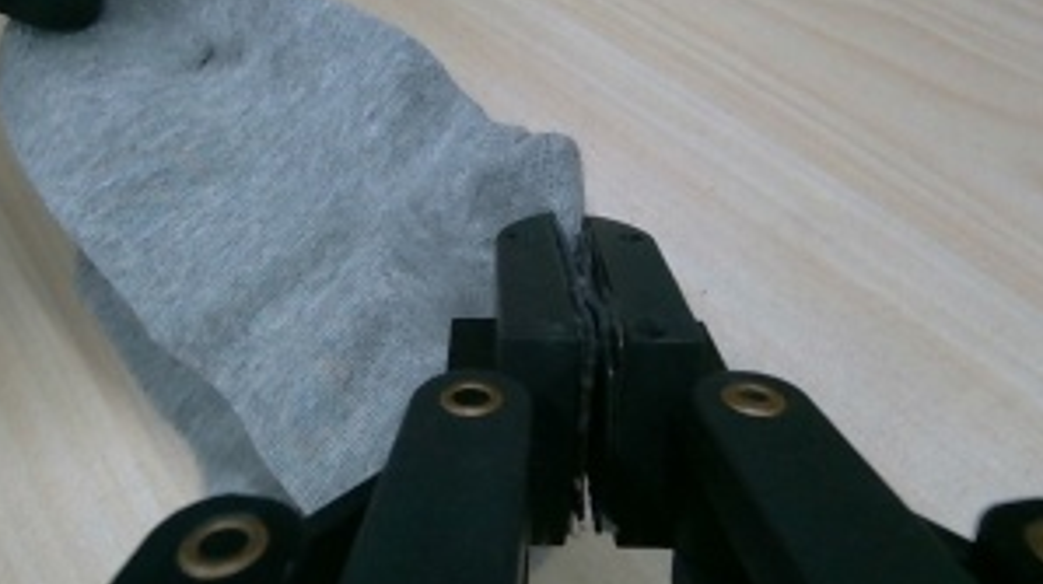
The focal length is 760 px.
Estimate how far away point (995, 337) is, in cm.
16.4
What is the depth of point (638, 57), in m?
0.22
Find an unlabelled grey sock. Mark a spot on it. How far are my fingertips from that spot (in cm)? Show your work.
Where the fingertips would meet: at (563, 274), depth ~ 11.2 cm
Unlabelled grey sock: at (278, 180), depth ~ 14.2 cm
Forward = object depth - fingertip depth = 14.2 - 11.2 = 3.0 cm
Right of the fingertips ~ -5.1 cm
Down from the fingertips ~ -1.6 cm
Straight-line distance = sqrt(forward**2 + right**2 + down**2) = sqrt(3.0**2 + (-5.1)**2 + (-1.6)**2) = 6.1 cm
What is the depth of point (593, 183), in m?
0.20
